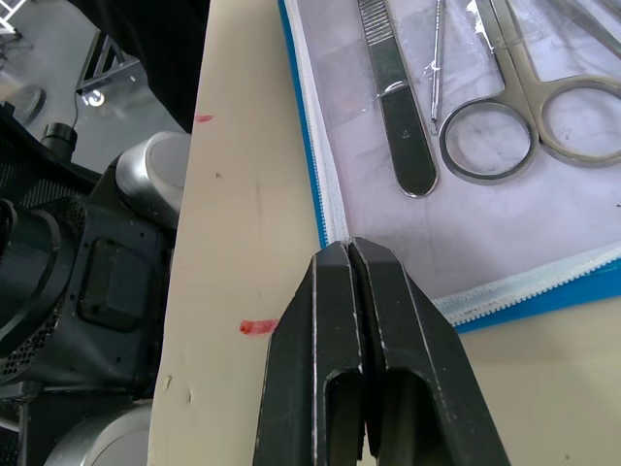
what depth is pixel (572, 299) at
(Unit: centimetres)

8.2

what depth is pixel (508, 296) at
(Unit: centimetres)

8.5

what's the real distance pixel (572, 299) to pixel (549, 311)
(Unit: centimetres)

0.5

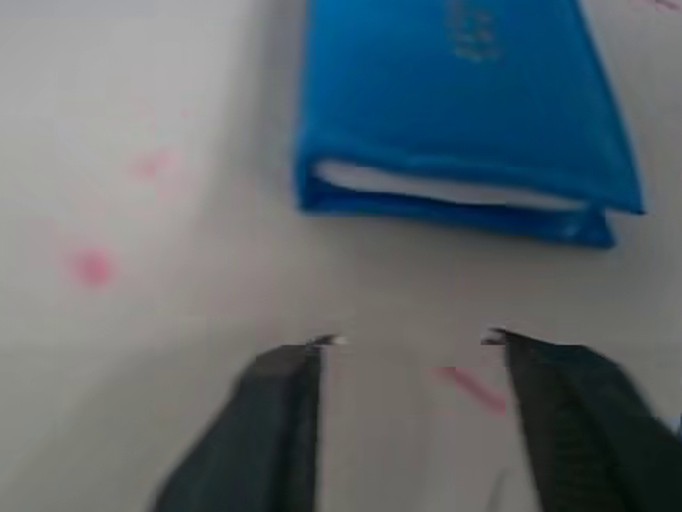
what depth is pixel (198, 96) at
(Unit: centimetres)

16.7

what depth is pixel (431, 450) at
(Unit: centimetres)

11.4

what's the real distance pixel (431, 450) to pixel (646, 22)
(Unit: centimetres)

19.5

